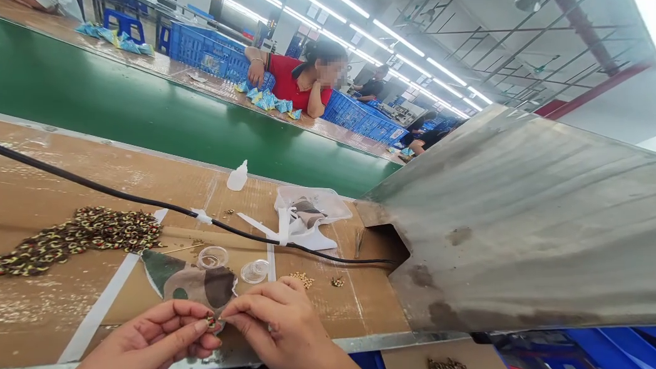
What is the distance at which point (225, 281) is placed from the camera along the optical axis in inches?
9.49

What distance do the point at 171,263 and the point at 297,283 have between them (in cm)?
16.8

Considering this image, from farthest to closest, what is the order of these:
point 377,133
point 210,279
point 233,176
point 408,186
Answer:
point 377,133 > point 408,186 > point 233,176 > point 210,279

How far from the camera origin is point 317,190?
50.6 centimetres

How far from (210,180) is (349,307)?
0.405 m

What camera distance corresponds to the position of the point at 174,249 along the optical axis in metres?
0.241

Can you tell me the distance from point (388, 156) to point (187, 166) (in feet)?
4.814

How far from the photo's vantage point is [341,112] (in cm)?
173.9

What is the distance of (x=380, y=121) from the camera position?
164.4 cm

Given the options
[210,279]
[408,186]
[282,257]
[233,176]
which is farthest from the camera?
[408,186]

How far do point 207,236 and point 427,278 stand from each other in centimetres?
39.9

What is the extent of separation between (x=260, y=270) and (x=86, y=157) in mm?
387

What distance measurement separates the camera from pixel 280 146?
5.008 ft

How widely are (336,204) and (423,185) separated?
199 millimetres

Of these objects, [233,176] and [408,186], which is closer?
[233,176]

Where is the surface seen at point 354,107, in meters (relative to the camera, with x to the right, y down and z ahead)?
(0.189, -0.779, 1.653)

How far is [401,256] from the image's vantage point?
50.8 cm

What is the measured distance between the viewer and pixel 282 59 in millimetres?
1126

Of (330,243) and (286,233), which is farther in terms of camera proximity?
(330,243)

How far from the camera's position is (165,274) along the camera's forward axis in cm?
20.8

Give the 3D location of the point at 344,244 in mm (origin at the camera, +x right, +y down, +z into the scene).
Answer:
(34, 179, 449)

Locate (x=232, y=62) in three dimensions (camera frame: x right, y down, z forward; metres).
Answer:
(-0.497, -0.835, 1.016)

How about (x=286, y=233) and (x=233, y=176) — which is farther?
(x=233, y=176)
